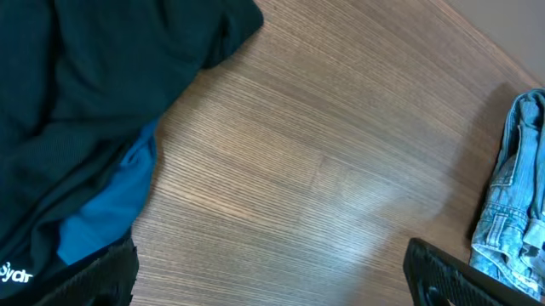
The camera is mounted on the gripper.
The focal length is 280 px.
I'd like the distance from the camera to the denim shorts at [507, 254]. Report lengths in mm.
Approximately 370mm.

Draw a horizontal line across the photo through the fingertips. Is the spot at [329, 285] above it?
No.

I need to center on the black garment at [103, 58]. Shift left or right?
Left.

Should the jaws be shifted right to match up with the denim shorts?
Yes.

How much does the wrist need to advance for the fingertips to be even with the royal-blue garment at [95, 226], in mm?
Approximately 90mm.

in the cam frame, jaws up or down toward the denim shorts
Down.

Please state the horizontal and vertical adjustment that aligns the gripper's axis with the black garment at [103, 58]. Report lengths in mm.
Left 111mm / up 50mm.

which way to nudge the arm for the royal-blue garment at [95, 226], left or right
Left.

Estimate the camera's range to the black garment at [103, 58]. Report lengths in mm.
Approximately 179mm.

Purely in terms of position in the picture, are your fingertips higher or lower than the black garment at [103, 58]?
Lower.

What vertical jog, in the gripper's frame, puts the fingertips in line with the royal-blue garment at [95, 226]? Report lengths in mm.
Down 68mm.

